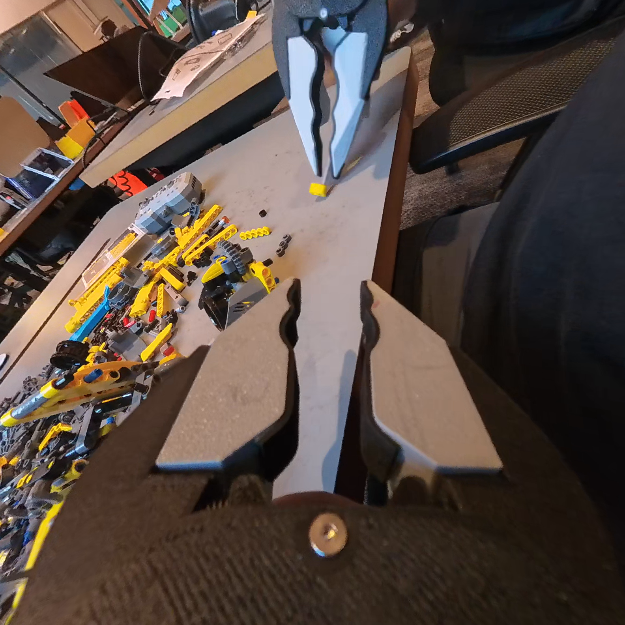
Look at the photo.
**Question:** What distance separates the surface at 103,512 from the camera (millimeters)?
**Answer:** 58 mm

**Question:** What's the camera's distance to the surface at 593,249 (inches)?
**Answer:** 3.8 in

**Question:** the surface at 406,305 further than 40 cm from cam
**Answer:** no

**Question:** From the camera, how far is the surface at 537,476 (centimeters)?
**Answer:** 5.9 cm

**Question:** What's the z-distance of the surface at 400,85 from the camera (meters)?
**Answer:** 0.337 m

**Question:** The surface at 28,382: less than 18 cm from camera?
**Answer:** no

